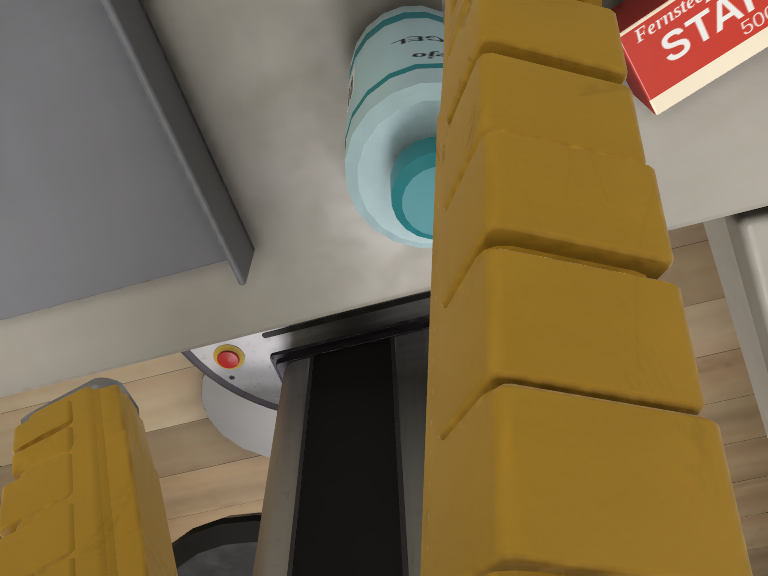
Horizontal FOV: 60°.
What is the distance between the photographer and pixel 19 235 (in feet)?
1.132

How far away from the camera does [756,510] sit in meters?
1.649

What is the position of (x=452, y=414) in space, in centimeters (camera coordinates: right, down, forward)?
(0.6, 1.0, 5.4)

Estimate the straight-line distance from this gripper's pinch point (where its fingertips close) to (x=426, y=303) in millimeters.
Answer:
841

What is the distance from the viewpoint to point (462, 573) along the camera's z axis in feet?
0.148

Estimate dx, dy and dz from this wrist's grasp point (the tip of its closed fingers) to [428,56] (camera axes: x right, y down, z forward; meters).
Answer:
(0.013, -0.083, 0.077)

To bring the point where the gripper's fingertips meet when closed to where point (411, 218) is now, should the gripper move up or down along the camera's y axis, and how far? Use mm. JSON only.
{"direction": "up", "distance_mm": 28}

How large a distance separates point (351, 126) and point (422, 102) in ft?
0.094

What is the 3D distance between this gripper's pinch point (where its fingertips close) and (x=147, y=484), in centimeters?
5.6

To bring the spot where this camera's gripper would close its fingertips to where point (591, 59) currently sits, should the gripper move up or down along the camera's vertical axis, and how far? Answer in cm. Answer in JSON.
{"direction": "up", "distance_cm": 3.2}

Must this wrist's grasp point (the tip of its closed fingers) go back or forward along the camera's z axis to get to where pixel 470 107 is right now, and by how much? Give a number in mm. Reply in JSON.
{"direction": "back", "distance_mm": 73}

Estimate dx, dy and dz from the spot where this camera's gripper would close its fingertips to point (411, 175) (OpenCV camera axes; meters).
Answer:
(0.006, -0.039, 0.047)

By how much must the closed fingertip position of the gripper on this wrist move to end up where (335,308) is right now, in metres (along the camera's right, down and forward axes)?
(-0.029, 0.004, 0.239)

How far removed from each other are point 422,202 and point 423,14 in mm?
118

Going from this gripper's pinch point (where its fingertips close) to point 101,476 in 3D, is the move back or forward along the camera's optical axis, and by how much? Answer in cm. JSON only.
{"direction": "back", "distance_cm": 2.4}

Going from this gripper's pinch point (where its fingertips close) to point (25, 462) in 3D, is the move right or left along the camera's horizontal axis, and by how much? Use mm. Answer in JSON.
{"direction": "left", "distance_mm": 69}

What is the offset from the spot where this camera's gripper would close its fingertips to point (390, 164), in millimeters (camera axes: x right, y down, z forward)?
(0, -46, 63)

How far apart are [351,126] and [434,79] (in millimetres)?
31

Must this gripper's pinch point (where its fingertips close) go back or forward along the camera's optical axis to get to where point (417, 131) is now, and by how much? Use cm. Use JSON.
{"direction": "forward", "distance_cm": 5.8}

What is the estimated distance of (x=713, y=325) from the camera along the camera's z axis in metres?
1.329
